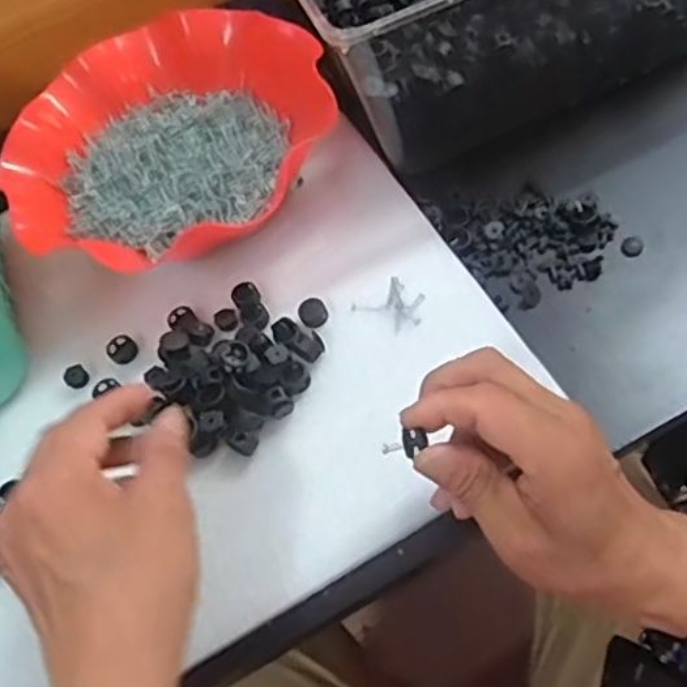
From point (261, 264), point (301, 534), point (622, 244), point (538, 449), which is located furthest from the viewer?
point (261, 264)

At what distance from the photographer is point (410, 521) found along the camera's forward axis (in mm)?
399

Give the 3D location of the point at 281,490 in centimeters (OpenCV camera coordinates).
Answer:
(-3.3, 7.9, 42.7)

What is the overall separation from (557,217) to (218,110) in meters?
0.265

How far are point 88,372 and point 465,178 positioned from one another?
27.7 cm

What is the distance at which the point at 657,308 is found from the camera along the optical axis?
16.86 inches

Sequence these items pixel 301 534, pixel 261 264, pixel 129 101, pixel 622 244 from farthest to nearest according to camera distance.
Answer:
pixel 129 101 > pixel 261 264 > pixel 622 244 > pixel 301 534

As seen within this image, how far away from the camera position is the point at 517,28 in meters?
0.545

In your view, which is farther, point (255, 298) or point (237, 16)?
point (237, 16)

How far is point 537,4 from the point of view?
0.549 meters

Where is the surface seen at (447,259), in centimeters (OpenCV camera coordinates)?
(6.6, -5.4, 47.2)

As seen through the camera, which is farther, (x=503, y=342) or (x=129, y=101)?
(x=129, y=101)

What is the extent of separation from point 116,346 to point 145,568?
0.644 ft

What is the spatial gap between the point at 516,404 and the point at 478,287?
5.74 inches

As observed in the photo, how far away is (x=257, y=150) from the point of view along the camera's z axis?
0.519m

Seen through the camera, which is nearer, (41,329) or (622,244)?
(622,244)

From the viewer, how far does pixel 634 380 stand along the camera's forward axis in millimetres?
422

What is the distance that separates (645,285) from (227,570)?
28.4 centimetres

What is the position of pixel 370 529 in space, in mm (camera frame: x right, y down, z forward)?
(15, 96, 404)

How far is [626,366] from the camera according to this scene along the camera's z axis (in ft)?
1.398

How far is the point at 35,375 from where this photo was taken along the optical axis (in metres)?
0.504

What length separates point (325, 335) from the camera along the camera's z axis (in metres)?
0.465

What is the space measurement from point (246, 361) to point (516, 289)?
6.63 inches
